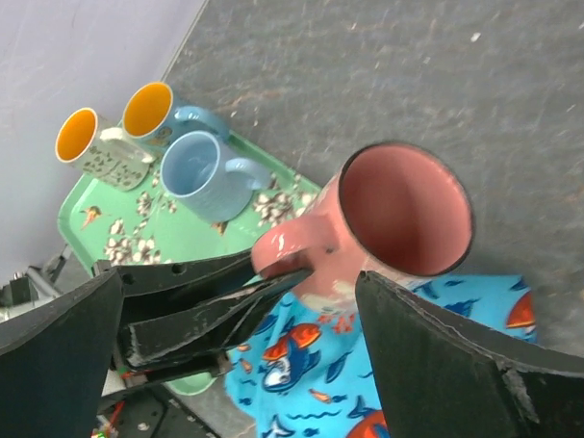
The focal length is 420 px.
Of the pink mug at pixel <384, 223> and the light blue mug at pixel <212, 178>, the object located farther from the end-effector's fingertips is the light blue mug.
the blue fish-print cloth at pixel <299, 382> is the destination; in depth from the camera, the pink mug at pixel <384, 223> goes farther
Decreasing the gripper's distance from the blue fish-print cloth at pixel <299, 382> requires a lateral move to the right.
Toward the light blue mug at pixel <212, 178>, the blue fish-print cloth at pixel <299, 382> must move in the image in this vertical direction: up.
